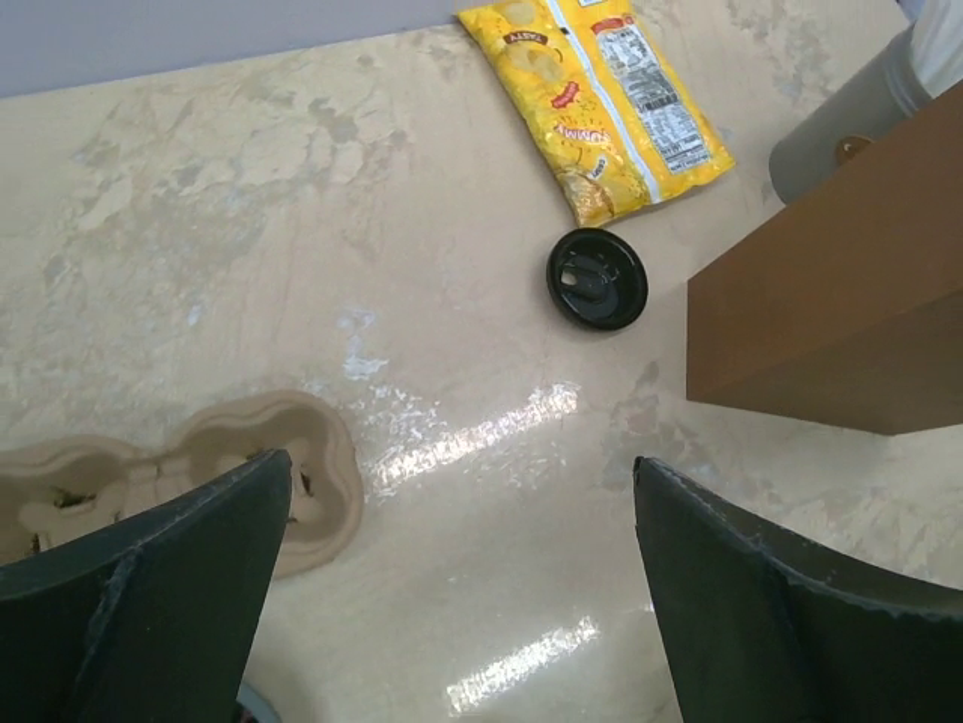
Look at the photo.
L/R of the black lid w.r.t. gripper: Right
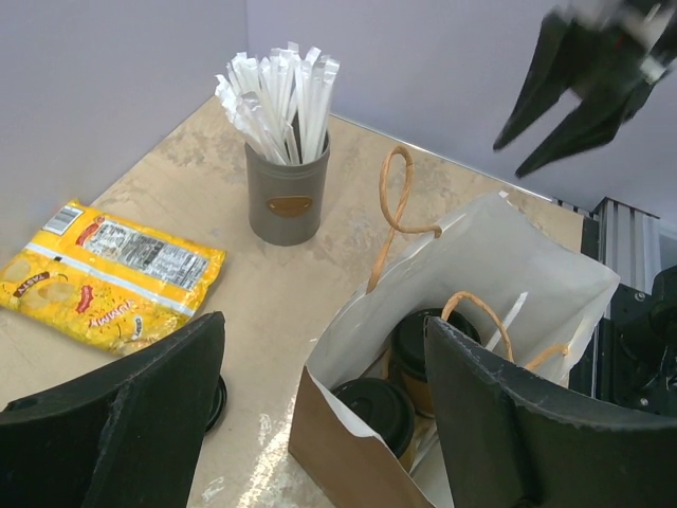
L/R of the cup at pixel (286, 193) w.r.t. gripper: Left
